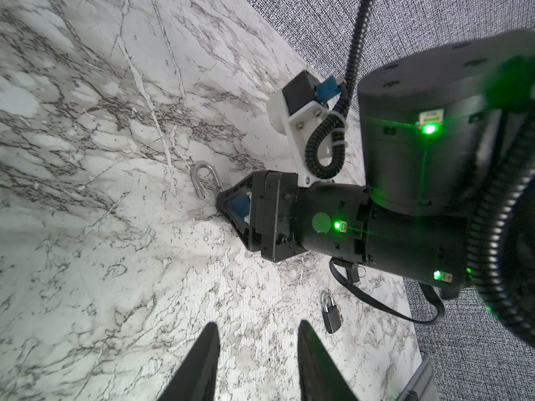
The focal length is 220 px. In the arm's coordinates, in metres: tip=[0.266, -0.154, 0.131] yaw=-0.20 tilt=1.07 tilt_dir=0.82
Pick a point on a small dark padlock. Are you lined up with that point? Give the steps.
Small dark padlock: at (331, 314)
Going straight down, the gripper lands at: (144, 321)
Gap right in the picture ≈ 0.269 m
Gap up in the picture ≈ -0.006 m, after correcting for the viewing angle (in raw pixels, the point is above the landing spot)
Picture right, in the arm's axes = (cos(yaw), sin(yaw)) = (cos(-0.20), sin(-0.20)) = (0.980, -0.199)
Picture up, in the arm's axes = (-sin(yaw), cos(yaw)) = (0.199, 0.980)
Move = gap right * picture right + gap up * picture up = 0.269 * (0.980, -0.199) + (-0.006) * (0.199, 0.980) = (0.262, -0.059) m
New position = tip + move = (0.266, -0.154) + (0.262, -0.059) = (0.528, -0.213) m
Length of the move = sqrt(0.262^2 + (-0.059)^2) = 0.269 m
Lined up (within 0.02 m)? 0.269 >= 0.02, so no
